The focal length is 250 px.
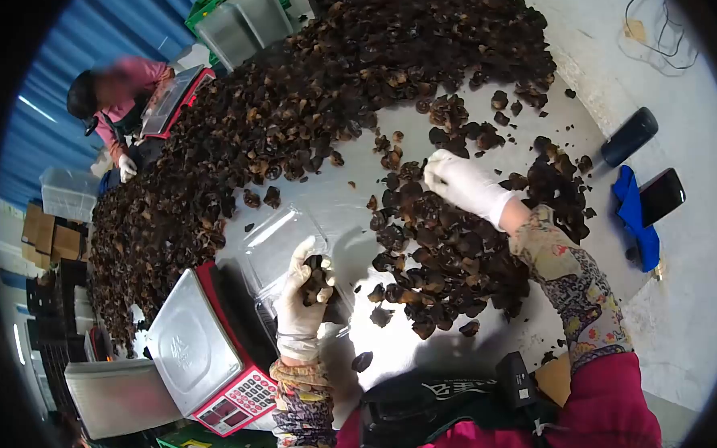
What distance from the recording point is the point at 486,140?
1.321 ft

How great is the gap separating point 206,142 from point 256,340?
503 millimetres

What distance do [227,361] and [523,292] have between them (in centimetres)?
50.4

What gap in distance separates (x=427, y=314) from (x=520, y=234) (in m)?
0.19

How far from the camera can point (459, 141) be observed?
0.42 meters

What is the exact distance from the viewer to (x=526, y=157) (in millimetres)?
388

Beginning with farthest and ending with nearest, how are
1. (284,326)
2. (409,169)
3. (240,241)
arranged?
(240,241), (409,169), (284,326)

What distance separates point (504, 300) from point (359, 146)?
394 mm

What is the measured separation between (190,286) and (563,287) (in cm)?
58.9

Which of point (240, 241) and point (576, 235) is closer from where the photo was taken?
point (576, 235)

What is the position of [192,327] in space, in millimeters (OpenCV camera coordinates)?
(-316, 191, 357)

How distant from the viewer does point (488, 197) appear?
0.907ft

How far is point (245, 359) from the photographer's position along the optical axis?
0.34 metres

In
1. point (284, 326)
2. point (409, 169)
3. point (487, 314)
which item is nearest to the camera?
point (284, 326)

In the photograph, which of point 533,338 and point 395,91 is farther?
point 395,91

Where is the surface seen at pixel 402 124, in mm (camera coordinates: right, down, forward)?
(88, -205, 474)

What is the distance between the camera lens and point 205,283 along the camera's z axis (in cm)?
39.8

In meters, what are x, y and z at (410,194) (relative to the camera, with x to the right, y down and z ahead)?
(0.091, -0.052, 0.421)

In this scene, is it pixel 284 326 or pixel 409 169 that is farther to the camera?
pixel 409 169

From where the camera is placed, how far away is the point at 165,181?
521mm

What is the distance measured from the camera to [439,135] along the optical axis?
43.5 cm

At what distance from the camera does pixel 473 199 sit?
0.29m

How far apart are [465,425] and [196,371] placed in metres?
0.46
